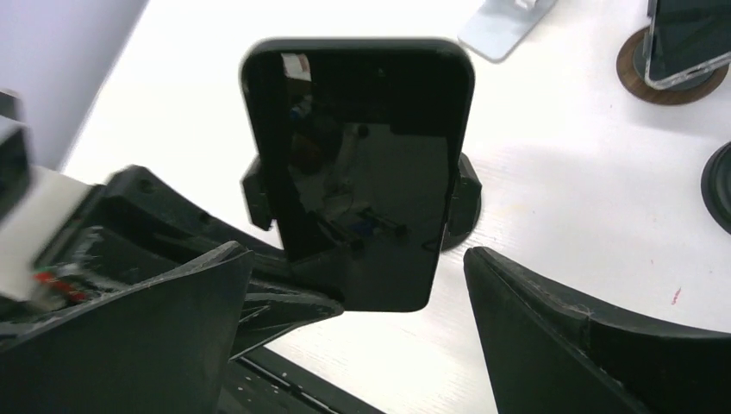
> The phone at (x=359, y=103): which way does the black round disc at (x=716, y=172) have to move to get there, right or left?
left
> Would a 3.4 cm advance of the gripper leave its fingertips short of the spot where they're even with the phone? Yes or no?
no
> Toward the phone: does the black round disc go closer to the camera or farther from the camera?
closer
